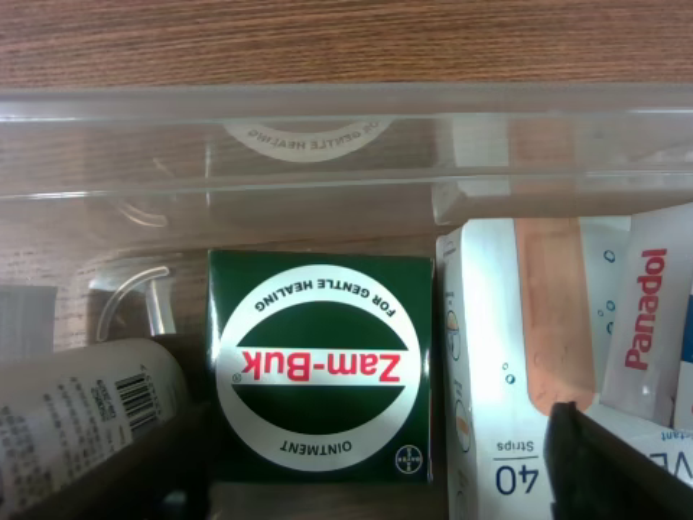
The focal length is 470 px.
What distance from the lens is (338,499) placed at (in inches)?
6.07

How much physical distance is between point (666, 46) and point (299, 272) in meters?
0.169

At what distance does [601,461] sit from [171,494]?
2.78 inches

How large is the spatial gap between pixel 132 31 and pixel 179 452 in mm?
150

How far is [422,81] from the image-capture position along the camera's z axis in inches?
6.67

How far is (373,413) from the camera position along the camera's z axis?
0.417 ft

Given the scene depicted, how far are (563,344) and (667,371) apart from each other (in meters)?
0.027

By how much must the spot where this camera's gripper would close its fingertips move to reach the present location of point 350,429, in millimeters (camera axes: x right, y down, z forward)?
(-6, 12, 32)

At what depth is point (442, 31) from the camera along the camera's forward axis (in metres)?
0.172

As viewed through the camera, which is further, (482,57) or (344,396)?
(482,57)

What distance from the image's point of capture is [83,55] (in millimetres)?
168

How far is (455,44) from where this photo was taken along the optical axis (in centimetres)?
17.1

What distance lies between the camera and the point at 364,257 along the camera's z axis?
13.3 cm

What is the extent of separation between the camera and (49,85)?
0.167m

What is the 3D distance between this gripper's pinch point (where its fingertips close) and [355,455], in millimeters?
36

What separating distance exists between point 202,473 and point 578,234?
107mm

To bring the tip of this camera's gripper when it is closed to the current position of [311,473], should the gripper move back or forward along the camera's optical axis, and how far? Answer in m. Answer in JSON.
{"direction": "forward", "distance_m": 0.031}

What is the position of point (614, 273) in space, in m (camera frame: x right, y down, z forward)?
(0.073, 0.004, 0.121)

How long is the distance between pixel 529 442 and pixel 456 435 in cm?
2.0

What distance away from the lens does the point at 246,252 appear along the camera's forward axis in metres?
0.133

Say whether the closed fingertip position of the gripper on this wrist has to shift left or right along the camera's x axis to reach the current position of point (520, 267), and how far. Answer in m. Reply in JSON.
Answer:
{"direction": "right", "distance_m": 0.040}

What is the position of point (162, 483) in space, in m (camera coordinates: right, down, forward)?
(-0.029, 0.036, 0.077)

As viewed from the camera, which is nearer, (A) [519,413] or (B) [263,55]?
(A) [519,413]

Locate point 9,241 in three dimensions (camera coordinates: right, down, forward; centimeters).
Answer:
(-11.0, -0.6, 16.2)
